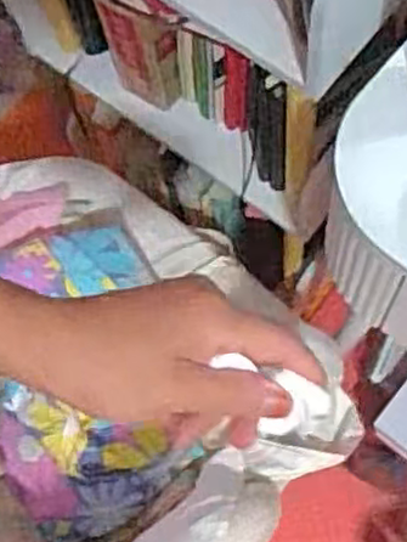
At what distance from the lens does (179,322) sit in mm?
355

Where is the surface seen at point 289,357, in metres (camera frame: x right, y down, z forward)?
(0.040, 0.040, 0.381)

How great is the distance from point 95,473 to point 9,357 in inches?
18.03

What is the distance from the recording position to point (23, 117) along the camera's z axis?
149.4 cm

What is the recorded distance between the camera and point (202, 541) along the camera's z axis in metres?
0.691

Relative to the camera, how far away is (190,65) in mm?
910

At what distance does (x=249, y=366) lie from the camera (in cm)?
37.9

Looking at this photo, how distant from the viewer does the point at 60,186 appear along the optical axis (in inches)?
38.19

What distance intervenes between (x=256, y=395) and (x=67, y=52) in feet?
2.412

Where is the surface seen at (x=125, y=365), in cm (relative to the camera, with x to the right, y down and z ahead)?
(-3.2, 4.0, 35.7)

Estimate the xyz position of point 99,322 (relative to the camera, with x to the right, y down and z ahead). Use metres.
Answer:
(-0.043, 0.022, 0.362)

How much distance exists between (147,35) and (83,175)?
0.185 m

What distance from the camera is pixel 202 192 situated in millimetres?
1055

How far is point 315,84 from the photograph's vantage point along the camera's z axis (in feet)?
2.137

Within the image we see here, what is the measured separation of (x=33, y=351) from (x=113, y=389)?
37 mm

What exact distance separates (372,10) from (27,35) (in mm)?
512

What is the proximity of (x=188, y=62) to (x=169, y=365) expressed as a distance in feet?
2.001

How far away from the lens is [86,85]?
3.418 feet
